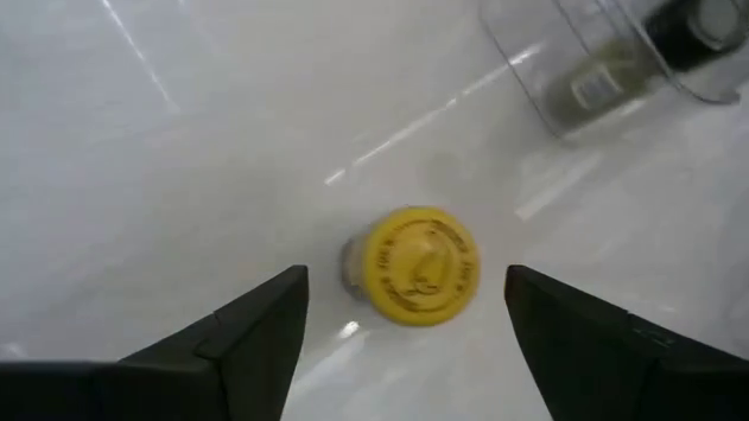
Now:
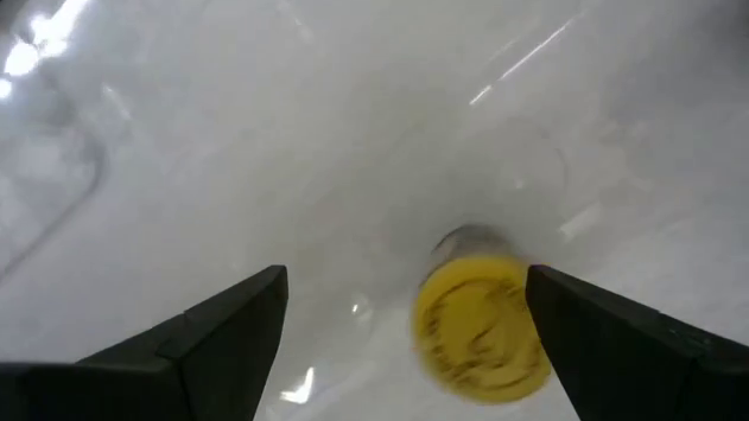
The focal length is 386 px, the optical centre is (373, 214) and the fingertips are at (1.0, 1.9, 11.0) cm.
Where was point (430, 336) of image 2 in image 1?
[380, 269]
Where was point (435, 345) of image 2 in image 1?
[383, 276]
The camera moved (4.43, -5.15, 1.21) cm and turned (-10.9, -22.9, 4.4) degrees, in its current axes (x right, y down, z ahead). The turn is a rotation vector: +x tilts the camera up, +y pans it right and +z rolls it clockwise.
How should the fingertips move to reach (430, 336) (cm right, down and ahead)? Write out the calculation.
In image 1: (380, 269)
Lens distortion: small
With the camera's turn undone = (380, 269) rotated by (10.9, 22.9, -4.4) degrees = (546, 189)
Shift in y = 189 - 336 = -147 px
Pixels from centre = 189 - 214 = -25 px
Depth = (focal length * move down - pixels from centre * move ahead) / shift = (386 * (-5.15) - (-25) * 1.21) / (-147) = (-1987.9 - (-30.25)) / (-147) = -1957.65 / (-147) = 13.3 cm
Right of the camera = (x - centre x) * depth / focal length = (430 - 373) * 13.3 / 386 = 2.0 cm
Down from the camera = (y - centre y) * depth / focal length = (336 - 214) * 13.3 / 386 = 4.2 cm
From the fingertips = (right, down, depth) - fingertips = (2.0, 4.2, 13.3) - (1.0, 1.9, 11.0) = (1.0, 2.3, 2.3) cm
Would the fingertips close on that exact spot? no
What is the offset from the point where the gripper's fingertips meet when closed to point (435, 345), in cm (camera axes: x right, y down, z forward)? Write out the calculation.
In image 1: (383, 276)
Lens distortion: small
With the camera's turn undone = (383, 276) rotated by (10.9, 22.9, -4.4) degrees = (549, 196)
Shift in y = 196 - 345 = -149 px
Pixels from centre = 196 - 214 = -18 px
Depth = (focal length * move down - pixels from centre * move ahead) / shift = (386 * (-5.15) - (-18) * 1.21) / (-149) = (-1987.9 - (-21.78)) / (-149) = -1966.12 / (-149) = 13.2 cm
Right of the camera = (x - centre x) * depth / focal length = (435 - 373) * 13.2 / 386 = 2.1 cm
Down from the camera = (y - centre y) * depth / focal length = (345 - 214) * 13.2 / 386 = 4.5 cm
From the fingertips = (right, down, depth) - fingertips = (2.1, 4.5, 13.2) - (1.0, 1.9, 11.0) = (1.1, 2.6, 2.2) cm
Would the fingertips close on that exact spot? no
